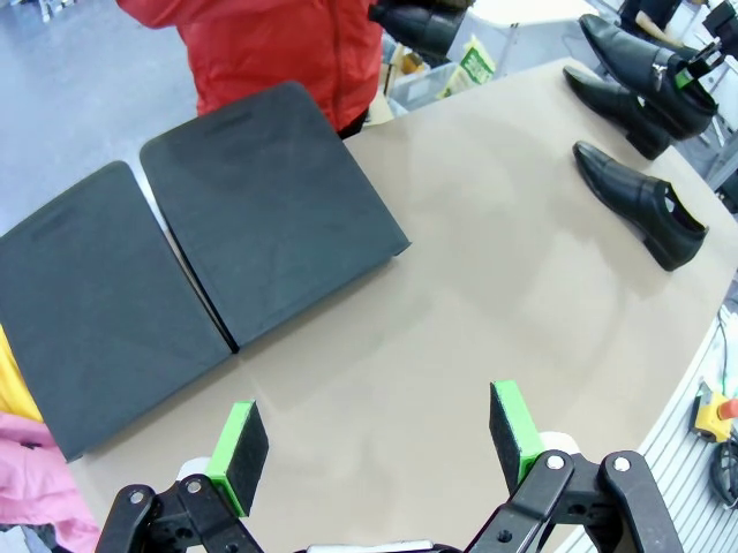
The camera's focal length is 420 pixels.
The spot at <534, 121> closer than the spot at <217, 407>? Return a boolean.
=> false
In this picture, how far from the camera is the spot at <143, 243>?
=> about 0.375 metres
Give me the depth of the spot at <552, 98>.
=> about 0.717 metres
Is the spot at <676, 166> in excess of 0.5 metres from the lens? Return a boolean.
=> true
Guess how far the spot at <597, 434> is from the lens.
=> about 0.445 metres
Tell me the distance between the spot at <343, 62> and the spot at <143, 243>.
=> about 0.377 metres
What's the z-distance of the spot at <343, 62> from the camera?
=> about 0.548 metres
